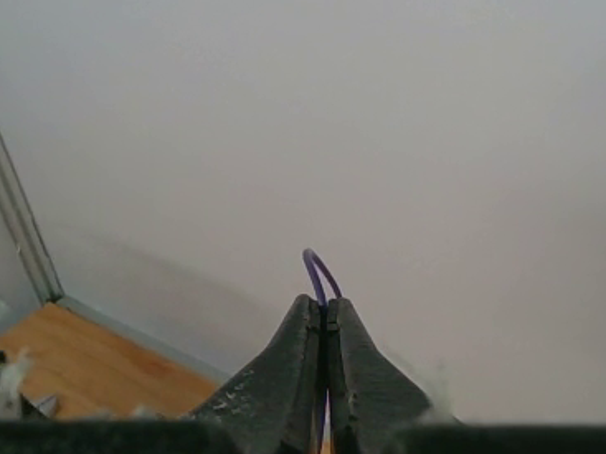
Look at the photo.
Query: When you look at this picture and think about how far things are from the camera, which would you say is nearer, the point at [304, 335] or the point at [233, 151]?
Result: the point at [304, 335]
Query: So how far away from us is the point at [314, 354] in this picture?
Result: 10.8cm
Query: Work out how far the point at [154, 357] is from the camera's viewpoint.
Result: 90.1cm
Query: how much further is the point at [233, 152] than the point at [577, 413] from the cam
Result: 10.0cm
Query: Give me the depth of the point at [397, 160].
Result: 51.7cm
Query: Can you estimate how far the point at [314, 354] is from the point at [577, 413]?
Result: 50.4cm
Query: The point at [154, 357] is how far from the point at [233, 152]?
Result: 39.3cm
